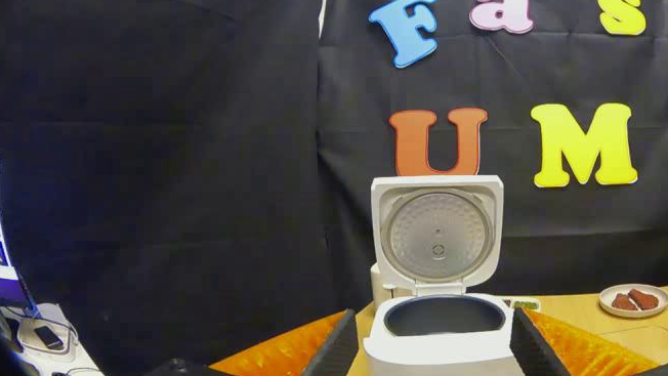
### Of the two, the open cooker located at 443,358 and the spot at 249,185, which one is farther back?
The spot at 249,185.

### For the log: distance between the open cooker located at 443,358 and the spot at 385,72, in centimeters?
100.3 centimeters.

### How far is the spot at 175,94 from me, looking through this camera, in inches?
30.7 inches.

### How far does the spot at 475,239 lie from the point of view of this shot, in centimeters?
52.5 centimeters.

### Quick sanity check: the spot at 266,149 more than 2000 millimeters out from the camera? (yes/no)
No.

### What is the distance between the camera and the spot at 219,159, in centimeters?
88.5 centimeters.

